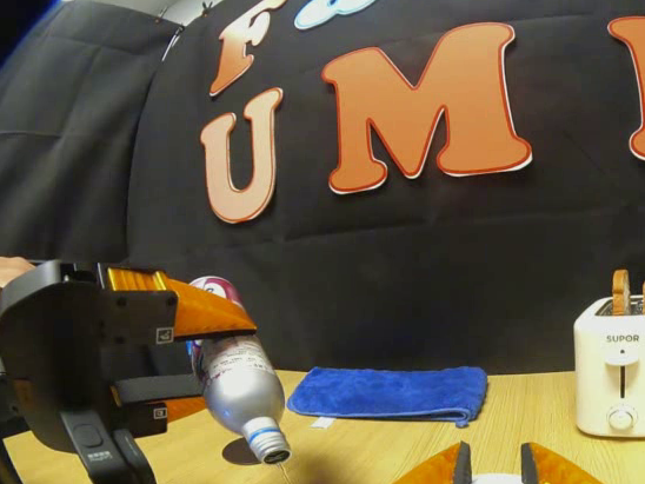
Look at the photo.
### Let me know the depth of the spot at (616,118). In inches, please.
16

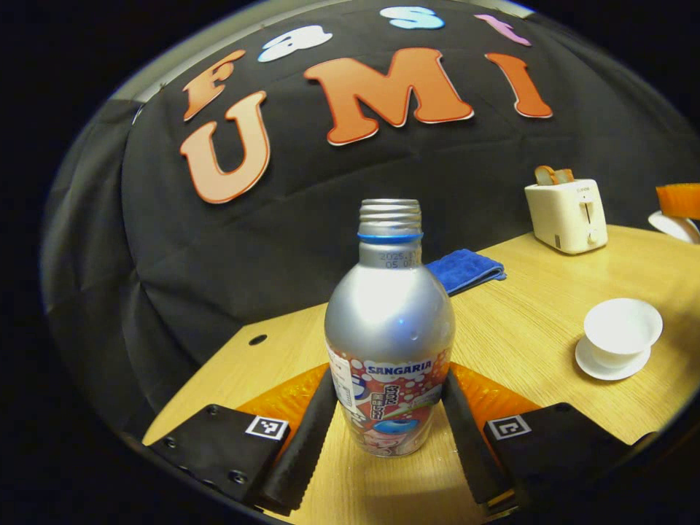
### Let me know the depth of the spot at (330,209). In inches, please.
21

